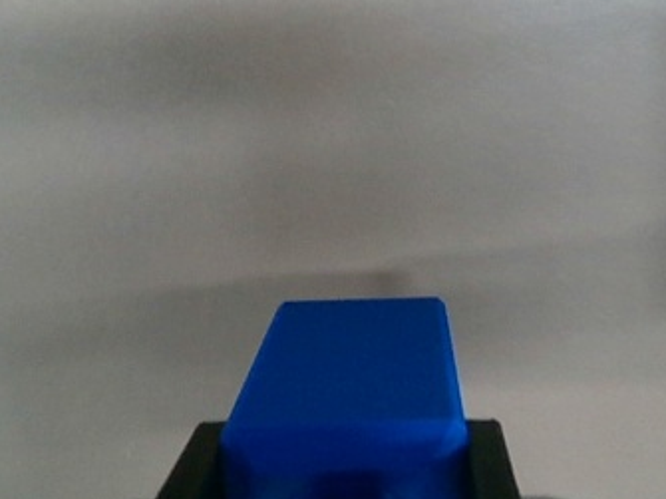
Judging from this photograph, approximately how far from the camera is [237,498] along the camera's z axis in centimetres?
14.1

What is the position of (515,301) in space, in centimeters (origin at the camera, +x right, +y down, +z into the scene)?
(6.1, 1.7, 25.4)

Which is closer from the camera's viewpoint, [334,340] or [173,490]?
[173,490]

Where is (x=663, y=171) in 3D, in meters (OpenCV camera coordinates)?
(0.106, -0.025, 0.236)

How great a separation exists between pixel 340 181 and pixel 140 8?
81 millimetres

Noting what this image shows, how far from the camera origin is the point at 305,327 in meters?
0.191

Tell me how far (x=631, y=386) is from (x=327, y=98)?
0.468ft

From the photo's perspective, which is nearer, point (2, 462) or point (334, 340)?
point (334, 340)

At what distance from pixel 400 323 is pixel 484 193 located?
7.2 cm

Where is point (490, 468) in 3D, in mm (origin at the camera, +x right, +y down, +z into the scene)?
(26, 36, 127)

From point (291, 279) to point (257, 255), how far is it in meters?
0.014

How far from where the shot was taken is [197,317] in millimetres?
265

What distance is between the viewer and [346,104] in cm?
23.7

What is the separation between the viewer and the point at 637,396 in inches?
10.29

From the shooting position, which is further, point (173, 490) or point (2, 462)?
point (2, 462)

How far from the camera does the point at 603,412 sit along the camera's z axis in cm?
26.4

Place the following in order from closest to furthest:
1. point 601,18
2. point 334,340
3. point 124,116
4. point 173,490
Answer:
1. point 173,490
2. point 334,340
3. point 601,18
4. point 124,116

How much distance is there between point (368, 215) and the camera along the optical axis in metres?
0.248

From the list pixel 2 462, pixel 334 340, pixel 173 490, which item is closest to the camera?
pixel 173 490

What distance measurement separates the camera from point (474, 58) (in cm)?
22.9

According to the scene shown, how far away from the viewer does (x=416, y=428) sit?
137 millimetres

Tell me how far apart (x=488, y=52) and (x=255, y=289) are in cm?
10.8
